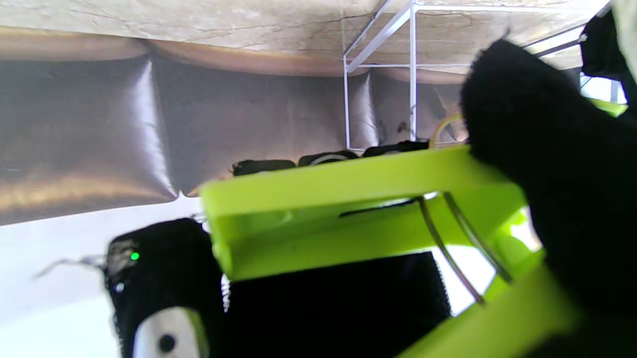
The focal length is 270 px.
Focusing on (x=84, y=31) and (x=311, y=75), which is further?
(x=311, y=75)

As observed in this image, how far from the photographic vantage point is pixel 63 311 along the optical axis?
32.1 centimetres

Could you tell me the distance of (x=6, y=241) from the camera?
0.301 meters

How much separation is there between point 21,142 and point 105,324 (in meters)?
0.243

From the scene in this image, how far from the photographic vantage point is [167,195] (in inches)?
15.00

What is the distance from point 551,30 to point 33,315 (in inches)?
29.47

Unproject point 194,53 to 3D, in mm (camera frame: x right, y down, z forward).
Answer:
(-188, -190, 411)

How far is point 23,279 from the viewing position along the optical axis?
0.305 m

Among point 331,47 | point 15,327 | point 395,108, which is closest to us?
point 15,327

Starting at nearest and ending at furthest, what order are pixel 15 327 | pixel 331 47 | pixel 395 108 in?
pixel 15 327, pixel 331 47, pixel 395 108

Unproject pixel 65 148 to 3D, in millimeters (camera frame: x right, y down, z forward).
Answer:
(-314, -38, 334)

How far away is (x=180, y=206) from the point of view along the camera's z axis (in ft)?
1.273

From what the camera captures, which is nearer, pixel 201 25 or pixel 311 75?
pixel 201 25

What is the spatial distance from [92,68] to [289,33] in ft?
0.871

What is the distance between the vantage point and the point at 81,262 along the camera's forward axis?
33.3 cm

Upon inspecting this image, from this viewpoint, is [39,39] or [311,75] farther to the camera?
[311,75]

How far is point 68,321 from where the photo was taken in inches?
12.72

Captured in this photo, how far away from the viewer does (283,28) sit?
366mm

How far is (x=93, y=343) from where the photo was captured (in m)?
0.334

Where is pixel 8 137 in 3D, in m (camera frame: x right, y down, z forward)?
(-0.362, -0.048, 0.310)

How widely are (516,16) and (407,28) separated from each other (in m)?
0.124

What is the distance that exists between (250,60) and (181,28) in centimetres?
12.0

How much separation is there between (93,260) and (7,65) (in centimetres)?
25.3
